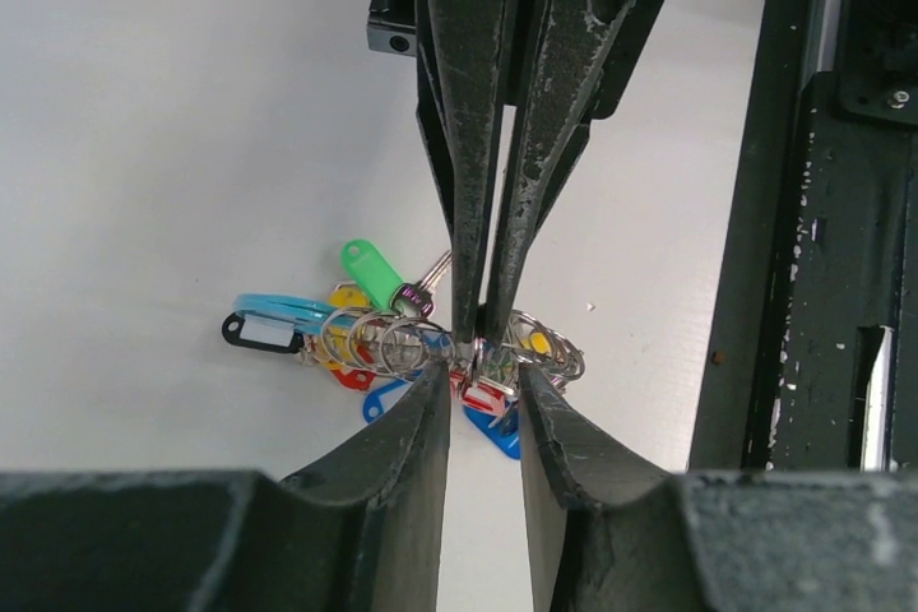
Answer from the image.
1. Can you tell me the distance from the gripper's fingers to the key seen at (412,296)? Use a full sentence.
The distance separating the key seen at (412,296) from the fingertips is 6.8 in.
